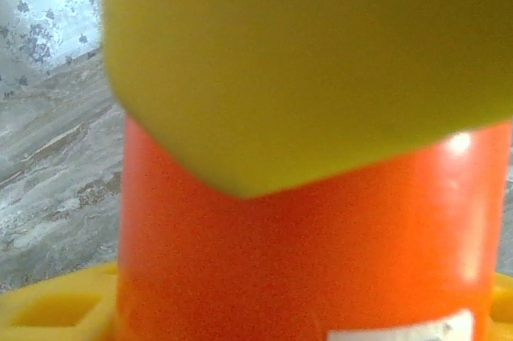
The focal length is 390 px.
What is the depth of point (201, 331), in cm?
4.9
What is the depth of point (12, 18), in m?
0.442
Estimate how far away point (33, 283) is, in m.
0.277
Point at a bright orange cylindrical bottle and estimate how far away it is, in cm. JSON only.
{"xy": [367, 263], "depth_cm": 4.6}
